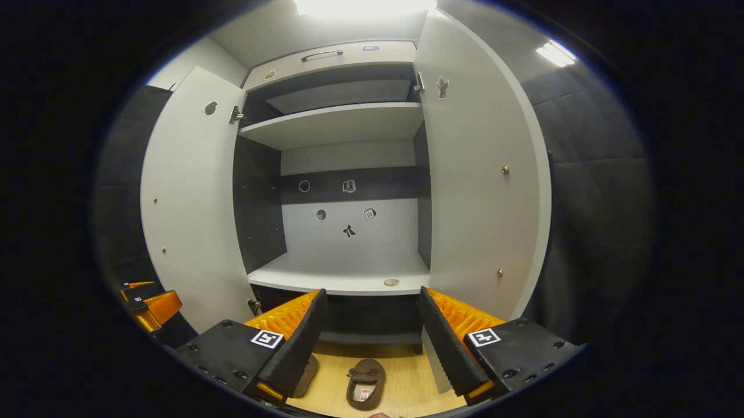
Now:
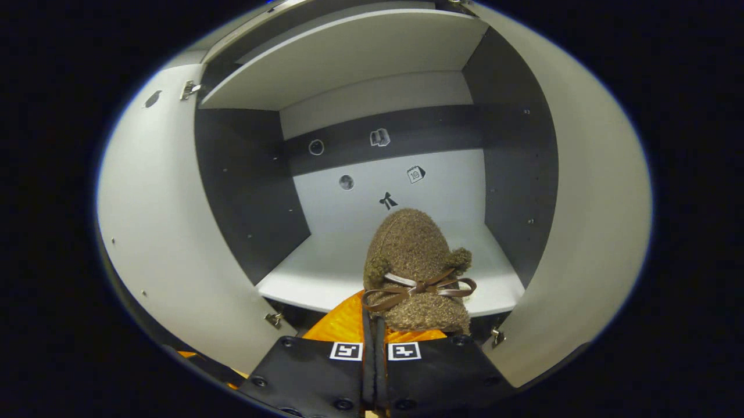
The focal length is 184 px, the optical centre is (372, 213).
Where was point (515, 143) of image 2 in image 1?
[428, 195]
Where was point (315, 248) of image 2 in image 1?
[289, 260]
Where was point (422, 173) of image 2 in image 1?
[374, 213]
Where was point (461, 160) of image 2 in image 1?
[402, 206]
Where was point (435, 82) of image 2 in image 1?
[393, 150]
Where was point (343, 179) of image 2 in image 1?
[319, 212]
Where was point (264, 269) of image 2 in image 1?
[254, 265]
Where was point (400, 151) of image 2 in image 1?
[362, 197]
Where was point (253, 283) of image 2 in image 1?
[246, 272]
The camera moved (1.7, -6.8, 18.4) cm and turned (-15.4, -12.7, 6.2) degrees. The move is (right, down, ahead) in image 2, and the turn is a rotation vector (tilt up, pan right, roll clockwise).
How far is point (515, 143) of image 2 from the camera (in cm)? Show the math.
In image 1: (428, 195)
Lens distortion: too large to triangulate
Depth by eye ≈ 18.2 cm
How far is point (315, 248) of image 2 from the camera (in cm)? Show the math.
In image 1: (289, 260)
Lens distortion: too large to triangulate
Depth by eye ≈ 45.0 cm
